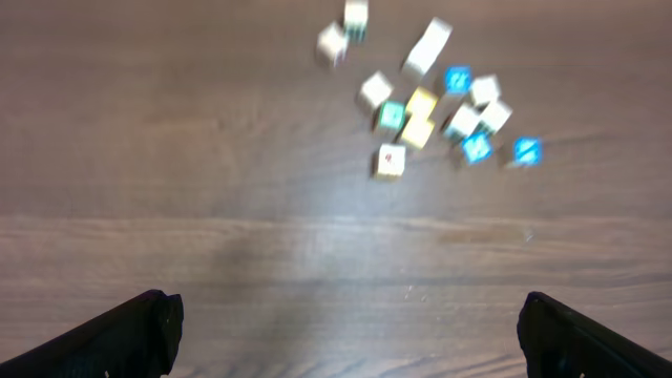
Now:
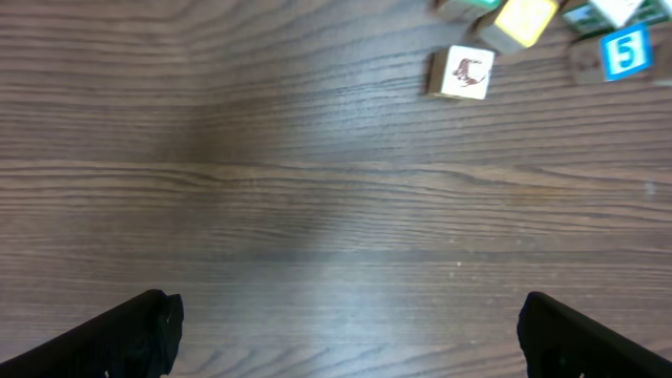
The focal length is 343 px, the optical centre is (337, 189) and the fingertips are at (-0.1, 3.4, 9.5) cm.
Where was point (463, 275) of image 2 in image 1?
[415, 297]
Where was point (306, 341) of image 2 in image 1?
[302, 356]
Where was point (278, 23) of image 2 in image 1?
[287, 140]
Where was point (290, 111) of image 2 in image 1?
[293, 187]
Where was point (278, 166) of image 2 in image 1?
[286, 220]
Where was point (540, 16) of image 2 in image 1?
[424, 132]
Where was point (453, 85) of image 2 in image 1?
[384, 166]
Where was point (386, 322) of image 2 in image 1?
[363, 338]
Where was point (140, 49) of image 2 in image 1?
[207, 154]
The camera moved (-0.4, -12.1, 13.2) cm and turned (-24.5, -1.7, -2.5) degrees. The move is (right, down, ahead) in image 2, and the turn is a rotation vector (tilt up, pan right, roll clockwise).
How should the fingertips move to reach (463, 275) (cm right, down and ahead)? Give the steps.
In image 1: (415, 297)
Lens distortion: small
Without the rotation = (415, 297) rotated by (24.5, 1.7, 2.5) degrees = (421, 150)
Shift in y = 150 − 275 = -125 px
Pixels from centre = 150 − 189 = -39 px
Depth = (focal length × move down − pixels from centre × move ahead) ÷ shift = (343 × (-12.1) − (-39) × 13.2) ÷ (-125) = (-4150.3 − (-514.8)) ÷ (-125) = -3635.5 ÷ (-125) = 29.1 cm
Right of the camera = (x − centre x) × depth ÷ focal length = (463 − 337) × 29.1 ÷ 343 = 10.7 cm
Down from the camera = (y − centre y) × depth ÷ focal length = (275 − 189) × 29.1 ÷ 343 = 7.3 cm
From the fingertips = (right, down, depth) − fingertips = (10.7, 7.3, 29.1) − (-0.1, 3.4, 9.5) = (10.8, 3.9, 19.6) cm
Is that point where the fingertips would close? no
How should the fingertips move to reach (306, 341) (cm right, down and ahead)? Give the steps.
In image 1: (302, 356)
Lens distortion: small
Without the rotation = (302, 356) rotated by (24.5, 1.7, 2.5) degrees = (312, 196)
Shift in y = 196 − 341 = -145 px
Pixels from centre = 196 − 189 = 7 px
Depth = (focal length × move down − pixels from centre × move ahead) ÷ shift = (343 × (-12.1) − 7 × 13.2) ÷ (-145) = (-4150.3 − 92.4) ÷ (-145) = -4242.7 ÷ (-145) = 29.3 cm
Right of the camera ≈ -2.7 cm
Down from the camera ≈ 13.1 cm
From the fingertips = (right, down, depth) − fingertips = (-2.7, 13.1, 29.3) − (-0.1, 3.4, 9.5) = (-2.6, 9.7, 19.8) cm
Is that point where the fingertips would close? no
